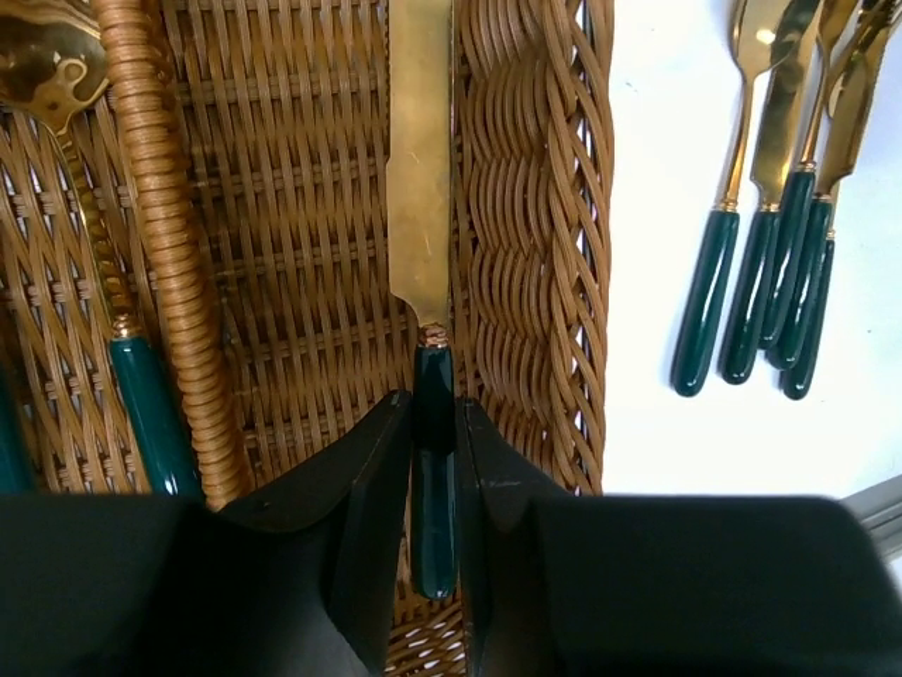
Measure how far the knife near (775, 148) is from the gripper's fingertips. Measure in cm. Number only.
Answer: 20.2
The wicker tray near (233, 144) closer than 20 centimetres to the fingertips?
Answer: yes
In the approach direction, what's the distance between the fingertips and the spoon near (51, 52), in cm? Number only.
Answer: 5.0
